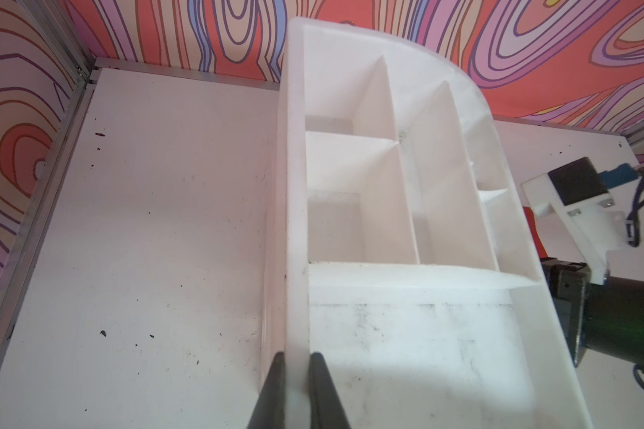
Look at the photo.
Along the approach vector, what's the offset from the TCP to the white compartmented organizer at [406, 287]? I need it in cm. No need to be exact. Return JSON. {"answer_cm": 6}
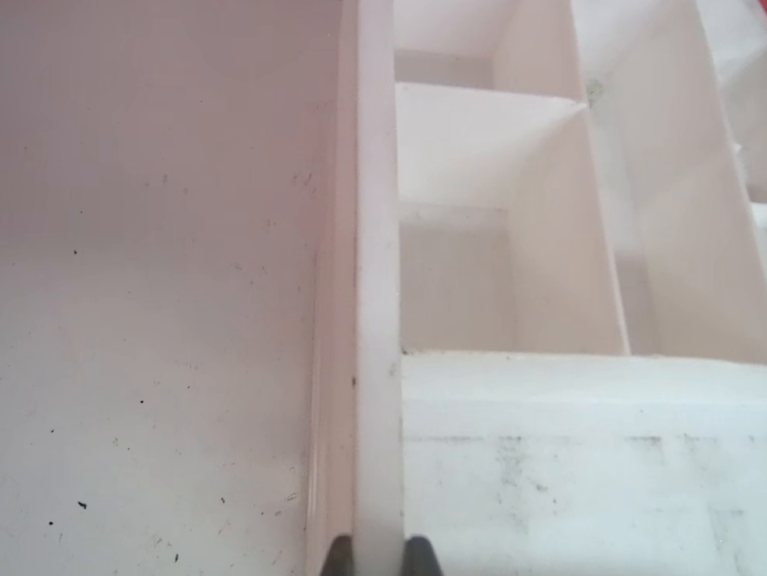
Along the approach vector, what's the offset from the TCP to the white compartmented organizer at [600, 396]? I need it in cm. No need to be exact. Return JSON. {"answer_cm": 6}
